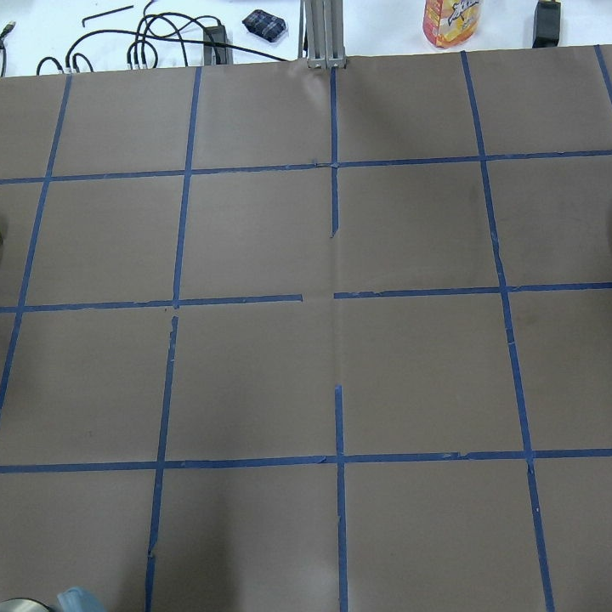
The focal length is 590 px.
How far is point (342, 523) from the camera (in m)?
0.753
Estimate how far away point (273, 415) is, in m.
0.816
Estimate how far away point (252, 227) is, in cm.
94.3
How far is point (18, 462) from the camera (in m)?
0.805
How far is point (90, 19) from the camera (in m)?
1.282
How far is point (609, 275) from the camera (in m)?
0.871
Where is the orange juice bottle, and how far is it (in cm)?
(445, 23), 116.1 cm
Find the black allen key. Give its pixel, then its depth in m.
(121, 9), 1.285 m
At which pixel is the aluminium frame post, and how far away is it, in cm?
(325, 19), 97.5 cm
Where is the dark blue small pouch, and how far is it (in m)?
(268, 27), 1.206 m
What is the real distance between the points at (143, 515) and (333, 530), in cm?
24.8
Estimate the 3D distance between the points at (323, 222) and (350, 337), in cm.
19.9
